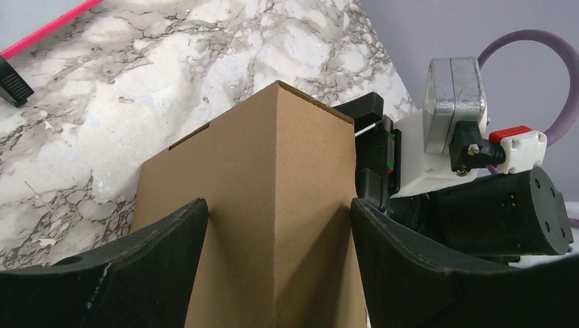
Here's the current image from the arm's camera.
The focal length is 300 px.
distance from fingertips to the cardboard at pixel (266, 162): 31 millimeters
